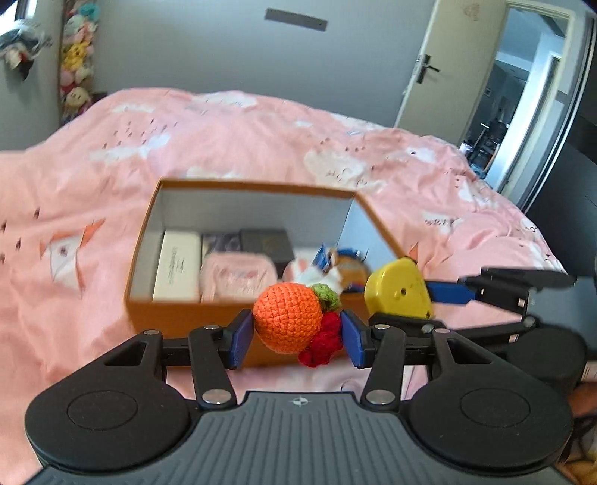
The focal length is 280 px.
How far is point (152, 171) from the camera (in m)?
0.46
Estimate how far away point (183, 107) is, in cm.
81.1
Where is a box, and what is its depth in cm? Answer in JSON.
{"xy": [316, 216], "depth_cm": 44.4}
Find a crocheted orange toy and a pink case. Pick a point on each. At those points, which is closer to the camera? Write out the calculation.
Crocheted orange toy: pixel (295, 319), depth ≈ 13.6 cm
Pink case: pixel (237, 277), depth ≈ 31.5 cm
Depths: 13.6 < 31.5
Answer: crocheted orange toy
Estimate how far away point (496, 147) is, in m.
3.44
